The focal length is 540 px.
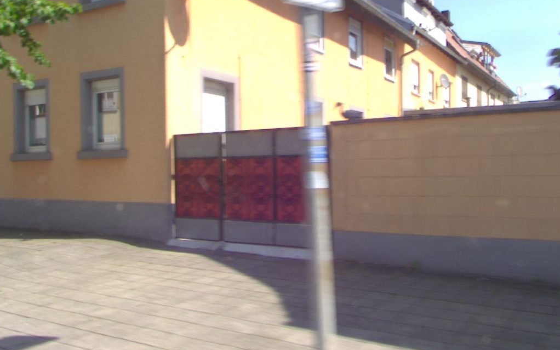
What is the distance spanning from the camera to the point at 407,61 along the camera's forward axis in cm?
2088

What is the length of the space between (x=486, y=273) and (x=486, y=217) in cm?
66

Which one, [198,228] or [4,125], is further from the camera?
[4,125]

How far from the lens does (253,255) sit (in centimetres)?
833

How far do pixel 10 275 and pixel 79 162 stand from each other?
13.6 ft

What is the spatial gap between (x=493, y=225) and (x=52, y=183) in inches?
350

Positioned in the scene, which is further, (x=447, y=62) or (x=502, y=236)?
(x=447, y=62)

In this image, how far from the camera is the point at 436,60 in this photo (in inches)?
975

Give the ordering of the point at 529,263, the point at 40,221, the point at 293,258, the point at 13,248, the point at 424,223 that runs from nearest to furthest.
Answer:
the point at 529,263 < the point at 424,223 < the point at 293,258 < the point at 13,248 < the point at 40,221

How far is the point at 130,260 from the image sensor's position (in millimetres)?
8124

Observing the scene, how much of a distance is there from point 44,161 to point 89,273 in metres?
5.16

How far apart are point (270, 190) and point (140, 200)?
2872 millimetres

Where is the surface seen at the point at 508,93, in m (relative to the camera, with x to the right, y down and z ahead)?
(17.34, -5.92, 40.68)

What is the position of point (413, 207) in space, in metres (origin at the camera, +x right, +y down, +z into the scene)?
(1.79, 0.42, 7.18)

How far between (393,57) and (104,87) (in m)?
11.9

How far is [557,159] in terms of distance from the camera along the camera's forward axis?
20.4ft

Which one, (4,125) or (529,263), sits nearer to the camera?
(529,263)

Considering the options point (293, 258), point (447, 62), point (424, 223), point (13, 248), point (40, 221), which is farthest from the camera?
point (447, 62)

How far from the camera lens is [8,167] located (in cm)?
1221

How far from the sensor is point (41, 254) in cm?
830

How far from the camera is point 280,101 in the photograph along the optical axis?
12958mm

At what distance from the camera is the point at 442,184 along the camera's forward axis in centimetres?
696

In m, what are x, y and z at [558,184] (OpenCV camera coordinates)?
(3.23, 0.11, 6.22)
